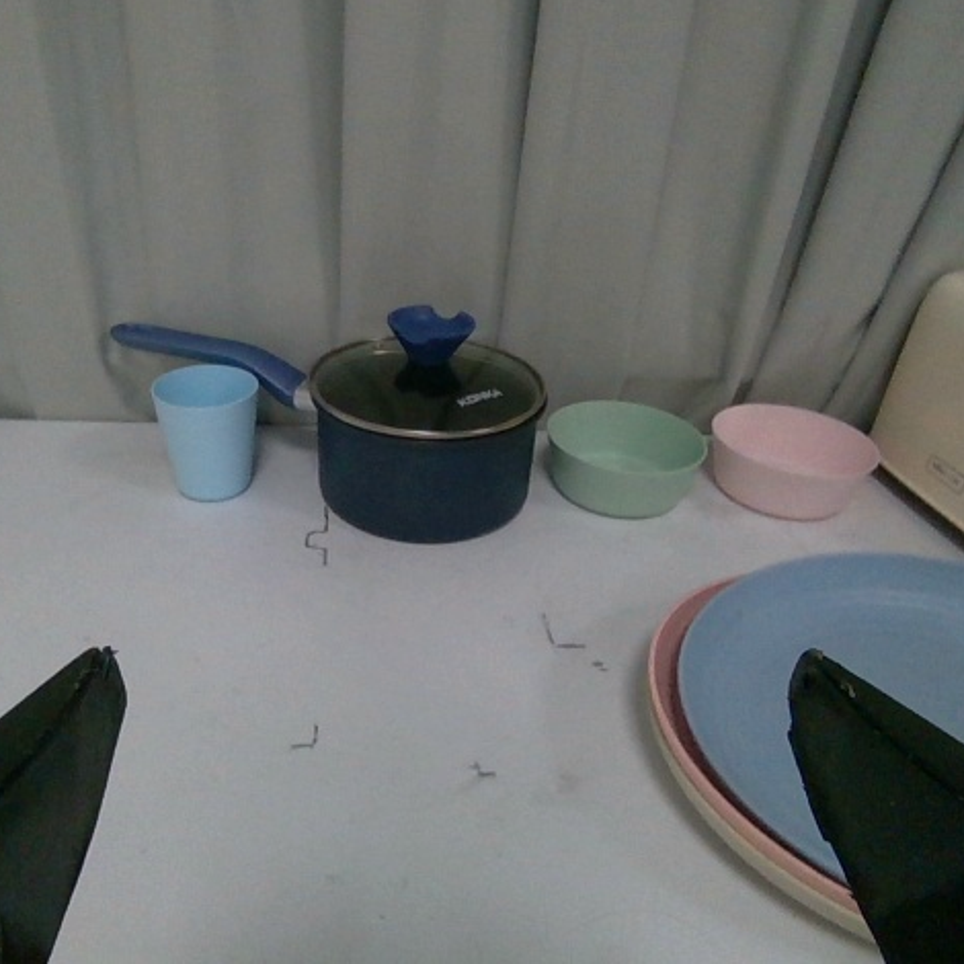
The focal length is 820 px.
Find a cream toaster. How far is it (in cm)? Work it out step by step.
Location: (946, 429)
Endpoints: (946, 275), (946, 517)
Size in the image = 517 - 275 = 242 px
True size ≈ 18.1 cm
Depth = focal length * true size / size in the image = 820 * 18.1 / 242 = 61.3 cm
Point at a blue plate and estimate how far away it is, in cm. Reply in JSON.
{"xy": [924, 626], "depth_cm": 47.2}
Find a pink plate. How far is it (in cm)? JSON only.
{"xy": [718, 809], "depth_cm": 35.4}
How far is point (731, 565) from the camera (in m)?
0.56
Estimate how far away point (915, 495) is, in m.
0.62
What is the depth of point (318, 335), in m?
0.65
